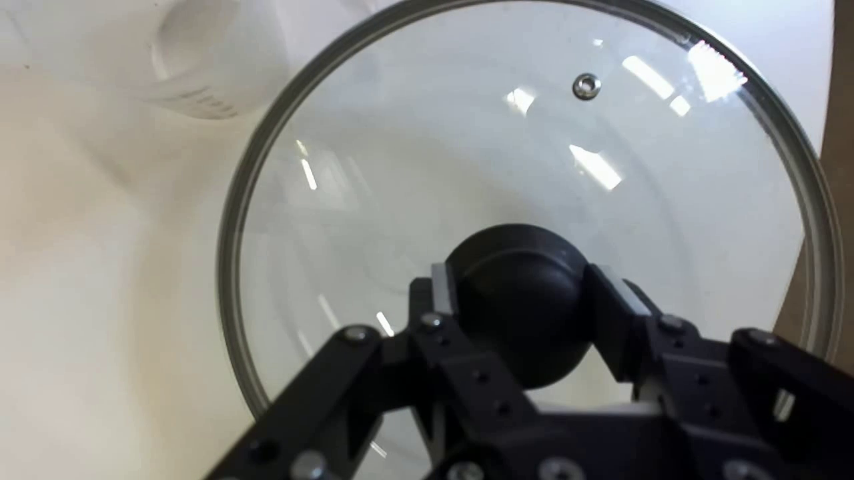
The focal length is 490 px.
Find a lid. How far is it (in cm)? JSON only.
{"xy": [588, 125], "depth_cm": 23.0}
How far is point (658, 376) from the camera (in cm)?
10.5
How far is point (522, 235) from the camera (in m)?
0.164
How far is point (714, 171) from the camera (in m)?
0.237
